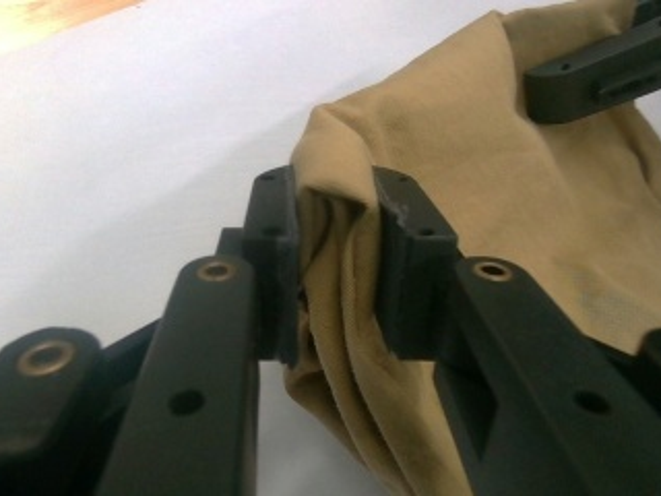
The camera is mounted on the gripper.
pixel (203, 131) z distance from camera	8 inches
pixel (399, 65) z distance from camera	10 inches
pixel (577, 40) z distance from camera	6 inches
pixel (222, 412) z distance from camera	2 inches
